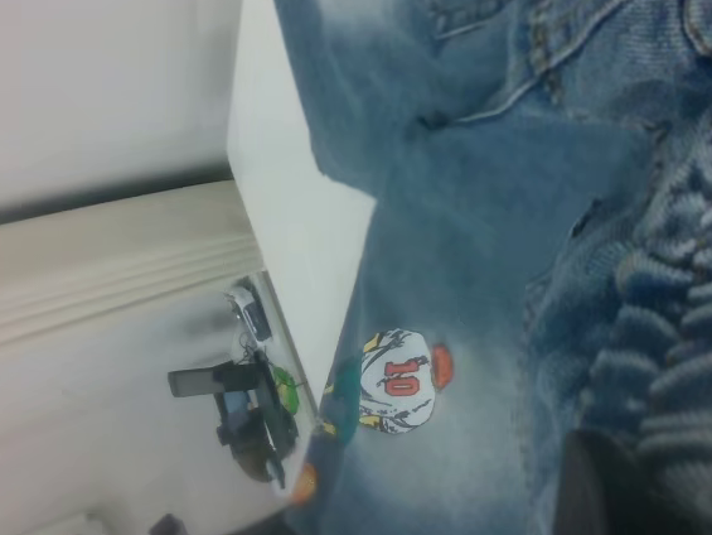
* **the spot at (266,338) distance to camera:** 1.90 metres
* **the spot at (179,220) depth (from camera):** 1.09 metres
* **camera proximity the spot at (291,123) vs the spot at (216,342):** the spot at (291,123)
